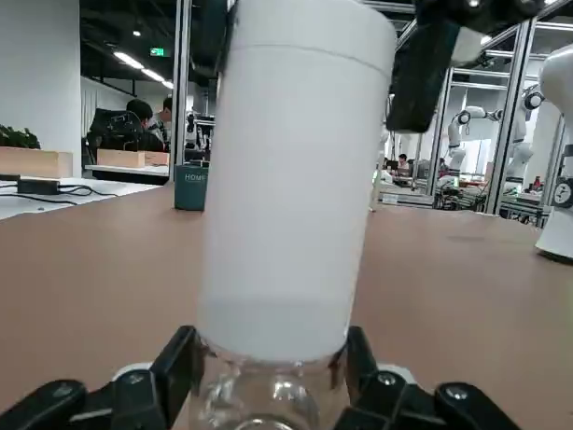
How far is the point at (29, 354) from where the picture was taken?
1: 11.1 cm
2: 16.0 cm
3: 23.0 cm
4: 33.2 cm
3
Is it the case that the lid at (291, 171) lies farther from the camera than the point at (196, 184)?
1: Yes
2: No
2
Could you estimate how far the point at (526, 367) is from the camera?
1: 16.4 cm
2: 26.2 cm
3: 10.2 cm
2
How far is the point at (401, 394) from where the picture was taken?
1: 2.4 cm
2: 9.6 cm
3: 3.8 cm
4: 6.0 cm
2
